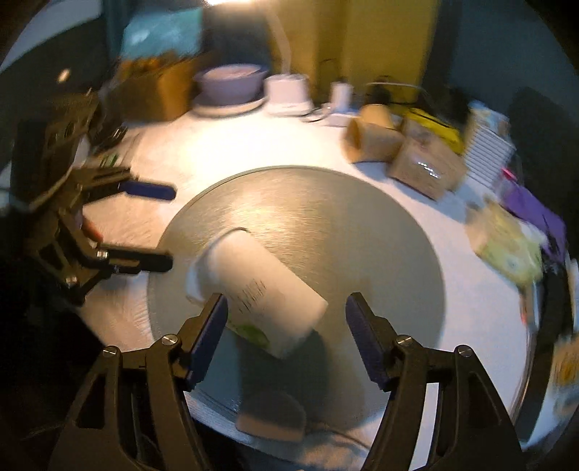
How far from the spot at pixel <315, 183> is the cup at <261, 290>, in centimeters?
19.5
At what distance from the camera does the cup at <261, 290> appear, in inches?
5.3
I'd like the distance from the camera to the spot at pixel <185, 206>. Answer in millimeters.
259
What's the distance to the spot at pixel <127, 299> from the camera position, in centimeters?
18.3
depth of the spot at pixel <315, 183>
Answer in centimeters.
29.0
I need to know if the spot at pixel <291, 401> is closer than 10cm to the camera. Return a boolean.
false
